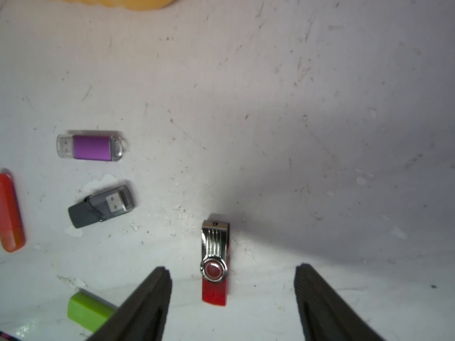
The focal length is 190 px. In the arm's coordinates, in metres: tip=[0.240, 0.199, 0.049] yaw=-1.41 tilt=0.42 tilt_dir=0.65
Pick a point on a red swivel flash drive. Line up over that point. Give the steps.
Red swivel flash drive: pixel (215, 259)
Going straight down, the gripper lands at: (243, 240)
Offset right in the image ≈ -0.018 m
Offset up in the image ≈ -0.010 m
Image right, in the arm's axes = (cos(yaw), sin(yaw)) = (cos(-1.41), sin(-1.41)) = (0.160, -0.987)
Image up, in the arm's axes = (-sin(yaw), cos(yaw)) = (0.987, 0.160)
Move = offset right × image right + offset up × image up = -0.018 × (0.160, -0.987) + (-0.010) × (0.987, 0.160) = (-0.013, 0.016) m
Target = tip + move = (0.240, 0.199) + (-0.013, 0.016) = (0.227, 0.215) m
Distance to move = √((-0.013)² + 0.016²) = 0.021 m
Lined up before the move (within 0.02 m)? 0.021 ≥ 0.02, so no
